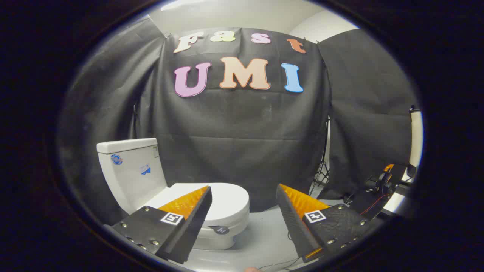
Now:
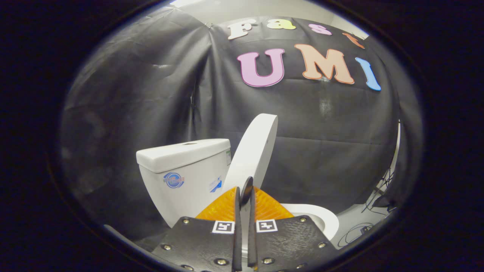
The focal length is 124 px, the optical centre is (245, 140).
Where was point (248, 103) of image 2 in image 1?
[176, 110]
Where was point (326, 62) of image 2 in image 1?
[244, 72]
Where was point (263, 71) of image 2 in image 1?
[191, 83]
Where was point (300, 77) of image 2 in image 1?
[218, 87]
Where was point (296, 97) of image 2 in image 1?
[213, 104]
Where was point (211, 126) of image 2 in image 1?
[148, 130]
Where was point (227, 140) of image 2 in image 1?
[154, 139]
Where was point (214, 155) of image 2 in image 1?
[144, 147]
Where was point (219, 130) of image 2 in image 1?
[154, 133]
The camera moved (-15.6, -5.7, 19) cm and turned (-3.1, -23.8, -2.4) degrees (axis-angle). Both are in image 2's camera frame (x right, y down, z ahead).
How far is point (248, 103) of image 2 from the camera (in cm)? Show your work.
In image 1: (176, 110)
Lens distortion: too large to triangulate
Depth by eye ≈ 73.2 cm
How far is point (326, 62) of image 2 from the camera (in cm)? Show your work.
In image 1: (244, 72)
Lens distortion: too large to triangulate
Depth by eye ≈ 46.9 cm
